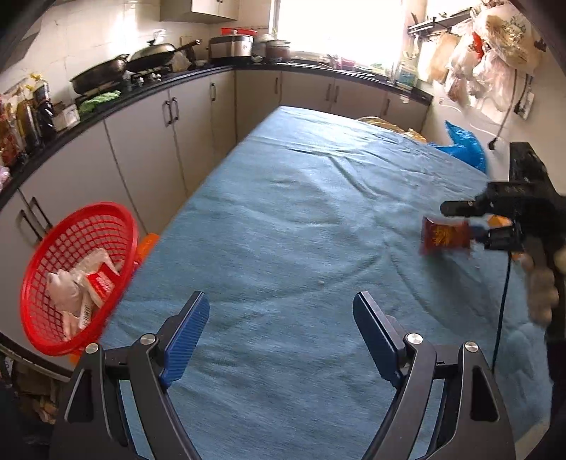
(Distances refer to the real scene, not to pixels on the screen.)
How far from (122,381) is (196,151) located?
1.317 metres

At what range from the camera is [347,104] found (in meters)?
1.282

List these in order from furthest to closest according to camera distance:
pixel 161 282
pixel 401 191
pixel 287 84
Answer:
1. pixel 287 84
2. pixel 401 191
3. pixel 161 282

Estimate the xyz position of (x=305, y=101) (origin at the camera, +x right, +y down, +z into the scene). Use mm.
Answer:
(170, -960, 1340)

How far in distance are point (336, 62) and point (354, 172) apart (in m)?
1.766

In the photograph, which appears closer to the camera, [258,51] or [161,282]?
[161,282]

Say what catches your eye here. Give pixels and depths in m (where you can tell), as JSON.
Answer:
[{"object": "crumpled white wrapper", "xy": [67, 290]}, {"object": "dark kitchen counter", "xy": [148, 88], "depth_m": 0.631}, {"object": "red-and-white packet", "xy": [101, 287], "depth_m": 0.200}]

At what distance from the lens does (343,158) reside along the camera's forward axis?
336 mm

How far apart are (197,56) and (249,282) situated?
75.21 inches

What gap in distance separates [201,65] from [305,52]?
3.200 feet

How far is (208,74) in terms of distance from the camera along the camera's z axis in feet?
3.225

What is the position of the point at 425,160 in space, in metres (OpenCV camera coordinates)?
(0.332, -0.173, 0.400)

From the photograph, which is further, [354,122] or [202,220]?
[354,122]

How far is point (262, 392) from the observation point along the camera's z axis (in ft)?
0.379

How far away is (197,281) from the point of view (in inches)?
6.54

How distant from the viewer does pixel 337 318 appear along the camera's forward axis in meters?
0.156

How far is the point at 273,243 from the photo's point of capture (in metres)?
0.201

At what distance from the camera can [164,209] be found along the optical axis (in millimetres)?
1041
